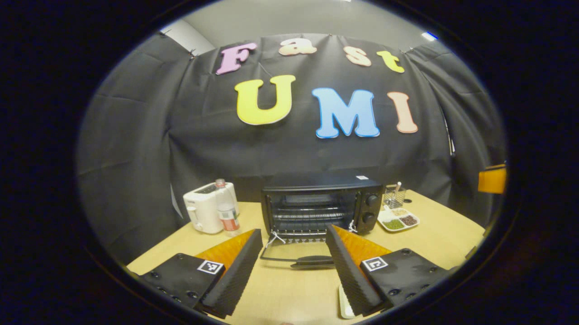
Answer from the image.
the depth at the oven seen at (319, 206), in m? 0.589 metres
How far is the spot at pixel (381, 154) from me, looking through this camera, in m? 0.695 metres
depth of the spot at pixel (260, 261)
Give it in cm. 32.9 centimetres
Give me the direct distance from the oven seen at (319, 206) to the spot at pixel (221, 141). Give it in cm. 64.7 centimetres
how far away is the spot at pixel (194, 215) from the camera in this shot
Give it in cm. 42.9 centimetres
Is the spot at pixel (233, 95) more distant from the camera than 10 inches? Yes
